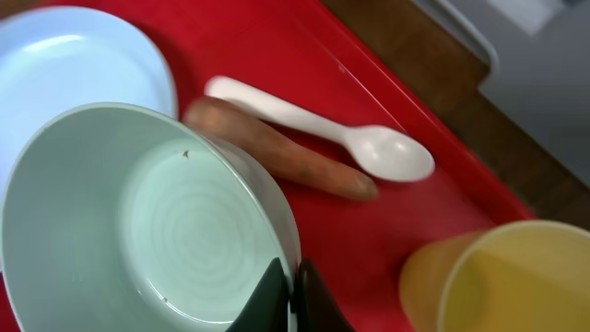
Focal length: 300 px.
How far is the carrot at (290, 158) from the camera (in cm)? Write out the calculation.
Real span: about 12.4 cm
Opposite edges: (190, 105), (368, 200)
Span in the image = sqrt((368 - 190)^2 + (200 - 105)^2) = 202 px
Distance from the camera = focal length * real span / span in the image = 300 * 12.4 / 202 = 18.4 cm
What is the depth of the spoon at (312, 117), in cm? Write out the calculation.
Real span: about 14.8 cm
Opposite edges: (231, 78), (429, 174)
Span in the image = sqrt((429 - 231)^2 + (174 - 78)^2) = 220 px
Distance from the camera = focal length * real span / span in the image = 300 * 14.8 / 220 = 20.2 cm
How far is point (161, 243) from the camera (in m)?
0.138
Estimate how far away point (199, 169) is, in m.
0.130
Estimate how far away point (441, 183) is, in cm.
19.5
